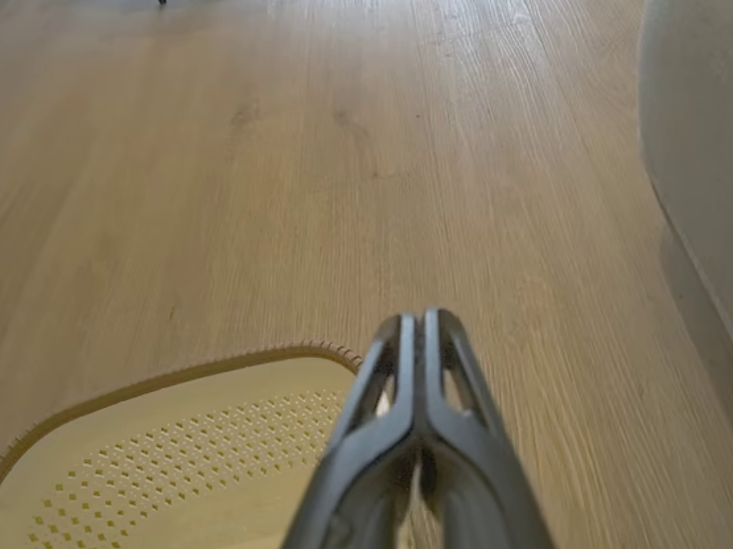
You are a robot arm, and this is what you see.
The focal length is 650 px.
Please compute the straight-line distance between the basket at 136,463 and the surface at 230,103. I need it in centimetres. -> 67.6
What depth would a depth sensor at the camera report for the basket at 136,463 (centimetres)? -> 52.8
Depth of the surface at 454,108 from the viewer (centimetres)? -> 88.1
